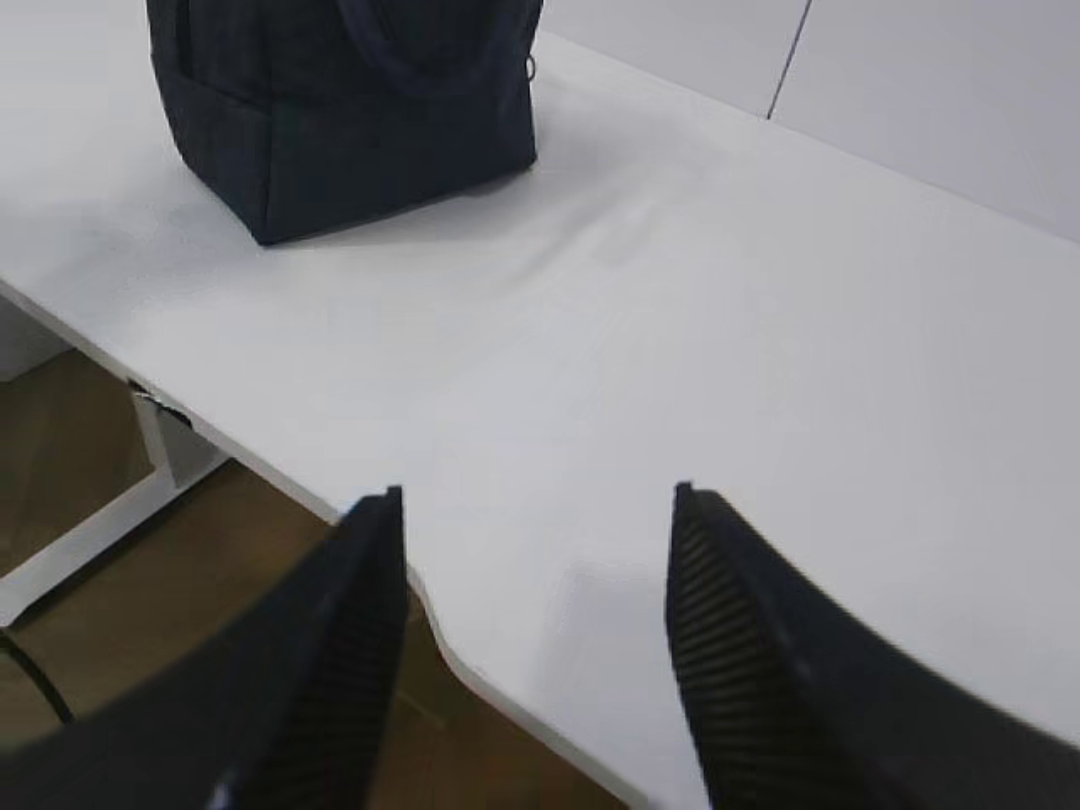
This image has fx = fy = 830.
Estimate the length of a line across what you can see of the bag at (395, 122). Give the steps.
Actual span ~ 24.7 cm
Edge pixels: (169, 122), (532, 122)
Span in the image = 532 - 169 = 363 px
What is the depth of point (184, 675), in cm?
7.4
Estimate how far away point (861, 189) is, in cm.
69.0
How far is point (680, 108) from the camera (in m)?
0.762
